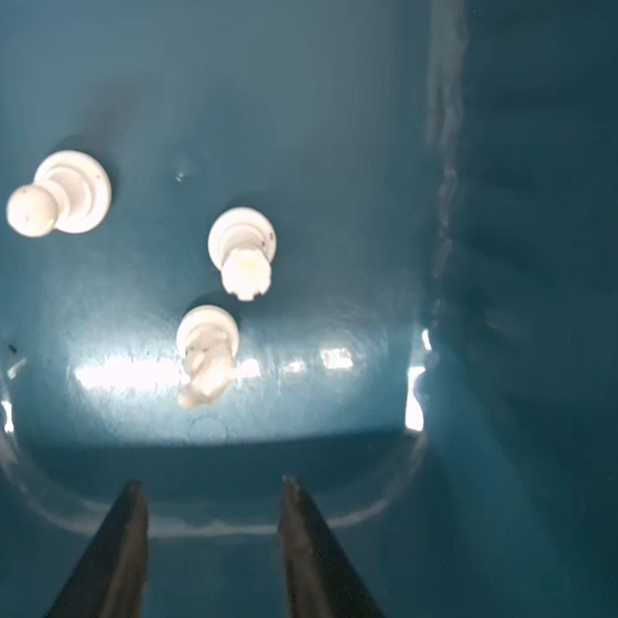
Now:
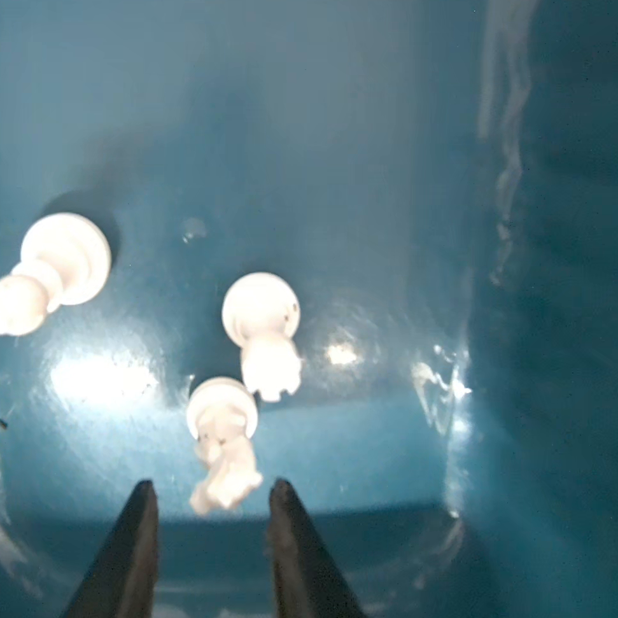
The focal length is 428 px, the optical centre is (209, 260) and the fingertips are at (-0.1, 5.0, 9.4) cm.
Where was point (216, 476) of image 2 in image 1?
[199, 373]
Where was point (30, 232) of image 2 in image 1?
[42, 165]
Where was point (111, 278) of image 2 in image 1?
[111, 212]
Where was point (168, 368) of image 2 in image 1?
[161, 300]
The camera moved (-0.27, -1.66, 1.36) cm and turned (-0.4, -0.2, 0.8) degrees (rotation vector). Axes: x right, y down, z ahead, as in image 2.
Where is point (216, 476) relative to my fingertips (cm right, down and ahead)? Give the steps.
Same point in image 1: (199, 373)
Lens distortion: small
Without the rotation = (199, 373) rotated by (0.4, 0.2, -0.8) degrees = (202, 370)
Disparity in y = 370 − 476 = -106 px
Pixels from centre = 370 − 260 = 110 px
Depth = (focal length × move down − pixels from centre × move ahead) ÷ disparity = (428 × (-1.66) − 110 × 1.36) ÷ (-106) = (-710.48 − 149.6) ÷ (-106) = -860.08 ÷ (-106) = 8.1 cm
Right of the camera ≈ 0.1 cm
Down from the camera ≈ 3.8 cm
From the fingertips = (right, down, depth) − fingertips = (0.1, 3.8, 8.1) − (-0.1, 5.0, 9.4) = (0.2, -1.2, -1.3) cm
Between the fingers? maybe
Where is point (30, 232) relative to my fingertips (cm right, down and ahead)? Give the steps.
Same point in image 1: (42, 165)
Lens distortion: small, but non-square pixels can throw off triangulation
Estimated depth ≈ 9.6 cm
Right of the camera = (x − centre x) × depth ÷ focal length = (30 − 209) × 9.6 ÷ 428 = -4.0 cm
Down from the camera = (y − centre y) × depth ÷ focal length = (232 − 260) × 9.6 ÷ 428 = -0.6 cm
From the fingertips = (right, down, depth) − fingertips = (-4.0, -0.6, 9.6) − (-0.1, 5.0, 9.4) = (-3.9, -5.6, 0.2) cm
Between the fingers? no
